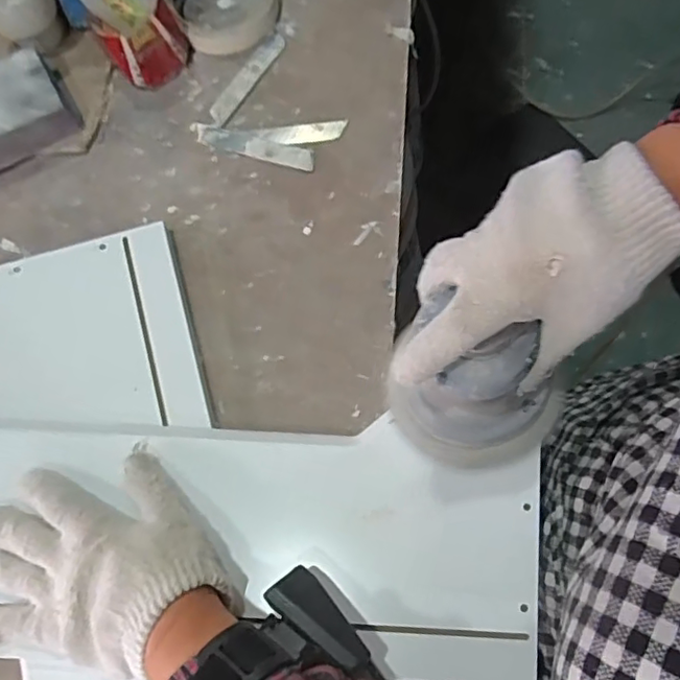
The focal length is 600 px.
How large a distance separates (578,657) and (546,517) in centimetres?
19.0

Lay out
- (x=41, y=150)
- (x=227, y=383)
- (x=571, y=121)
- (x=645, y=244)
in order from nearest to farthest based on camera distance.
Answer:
(x=645, y=244) → (x=227, y=383) → (x=41, y=150) → (x=571, y=121)

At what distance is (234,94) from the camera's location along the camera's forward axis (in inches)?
22.24

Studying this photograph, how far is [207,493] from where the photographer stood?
1.286ft

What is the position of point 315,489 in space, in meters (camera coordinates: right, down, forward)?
(-0.014, 0.097, 0.383)

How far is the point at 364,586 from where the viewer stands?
35.4 cm

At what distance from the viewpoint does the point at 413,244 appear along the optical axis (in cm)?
81.4

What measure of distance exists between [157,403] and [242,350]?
0.070 m

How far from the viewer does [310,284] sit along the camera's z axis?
48.1 cm

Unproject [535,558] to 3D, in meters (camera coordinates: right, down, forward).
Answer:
(0.123, 0.137, 0.347)

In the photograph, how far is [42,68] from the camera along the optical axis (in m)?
0.570

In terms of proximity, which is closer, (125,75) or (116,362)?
(116,362)

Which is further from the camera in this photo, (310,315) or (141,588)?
(310,315)

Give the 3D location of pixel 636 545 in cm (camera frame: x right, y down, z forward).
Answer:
(11.2, 7.7, 20.2)

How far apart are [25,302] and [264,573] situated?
0.902 ft

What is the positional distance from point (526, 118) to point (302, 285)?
50.48 inches

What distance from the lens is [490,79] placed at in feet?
5.164

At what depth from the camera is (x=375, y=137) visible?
527 mm

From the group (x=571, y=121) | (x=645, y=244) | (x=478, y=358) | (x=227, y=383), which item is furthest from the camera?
(x=571, y=121)

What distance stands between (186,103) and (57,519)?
1.161 feet

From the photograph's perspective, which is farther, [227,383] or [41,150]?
[41,150]

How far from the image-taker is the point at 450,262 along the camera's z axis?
1.073ft

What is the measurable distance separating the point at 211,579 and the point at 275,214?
287 mm
